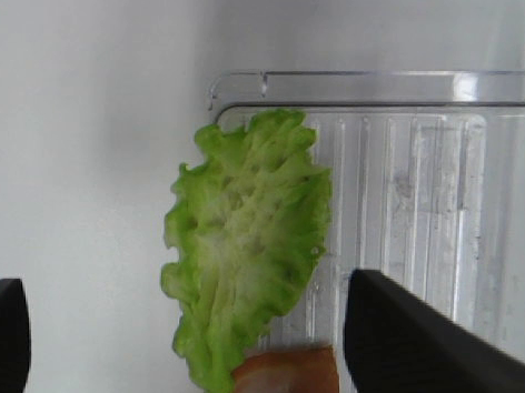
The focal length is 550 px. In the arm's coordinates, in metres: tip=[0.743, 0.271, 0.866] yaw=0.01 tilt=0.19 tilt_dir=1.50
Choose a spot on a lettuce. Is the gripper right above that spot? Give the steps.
Lettuce: at (246, 223)
Spot straight below the gripper: (177, 241)
Gap right in the image ~ 0.029 m
Gap up in the image ~ -0.006 m (as if seen from straight overhead; perspective puts the point's pixel above the landing spot)
Image right, in the arm's axes = (cos(yaw), sin(yaw)) = (cos(0.01), sin(0.01)) = (1.000, 0.010)
Image up, in the arm's axes = (-sin(yaw), cos(yaw)) = (-0.010, 1.000)
Move = gap right * image right + gap up * image up = 0.029 * (1.000, 0.010) + (-0.006) * (-0.010, 1.000) = (0.029, -0.006) m
Goal = tip + move = (0.743, 0.271) + (0.029, -0.006) = (0.772, 0.265) m
Distance to move = sqrt(0.029**2 + (-0.006)**2) = 0.030 m
Lined up (within 0.02 m)? 0.030 >= 0.02, so no
